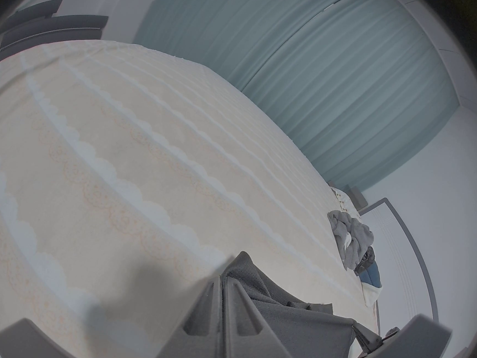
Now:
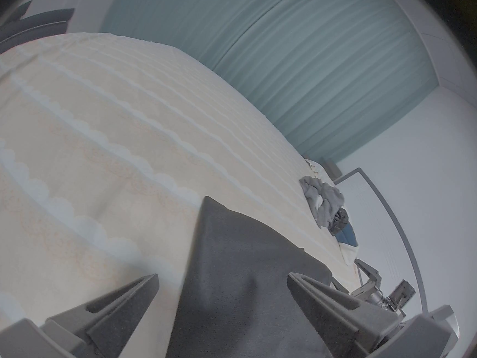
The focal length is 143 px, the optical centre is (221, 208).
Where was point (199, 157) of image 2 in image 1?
[228, 199]
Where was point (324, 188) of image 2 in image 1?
[354, 224]
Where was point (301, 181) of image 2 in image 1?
[330, 215]
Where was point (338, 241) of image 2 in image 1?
[362, 281]
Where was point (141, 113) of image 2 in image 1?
[162, 138]
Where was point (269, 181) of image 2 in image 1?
[301, 223]
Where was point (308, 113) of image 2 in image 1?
[336, 139]
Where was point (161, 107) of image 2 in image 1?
[187, 131]
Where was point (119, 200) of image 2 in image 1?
[122, 266]
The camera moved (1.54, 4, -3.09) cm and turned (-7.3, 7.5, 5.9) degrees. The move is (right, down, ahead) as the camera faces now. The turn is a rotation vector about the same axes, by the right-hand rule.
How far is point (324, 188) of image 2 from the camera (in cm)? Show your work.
In image 1: (354, 224)
Lens distortion: too large to triangulate
Estimated depth ~ 49.4 cm
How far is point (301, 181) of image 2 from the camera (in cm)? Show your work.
In image 1: (330, 215)
Lens distortion: too large to triangulate
Estimated depth ~ 53.3 cm
